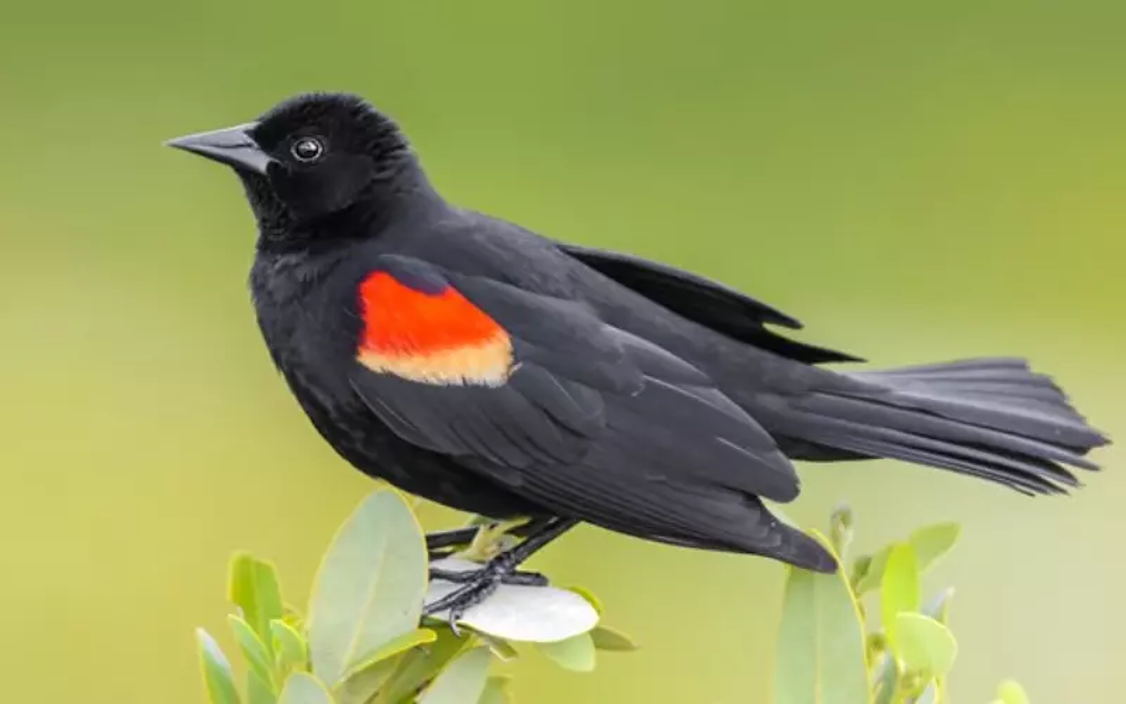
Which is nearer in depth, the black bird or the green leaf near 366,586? The green leaf is closer to the camera.
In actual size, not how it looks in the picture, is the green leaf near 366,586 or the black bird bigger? bigger is the black bird
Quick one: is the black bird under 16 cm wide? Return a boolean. true
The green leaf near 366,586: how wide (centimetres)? Approximately 2 cm.
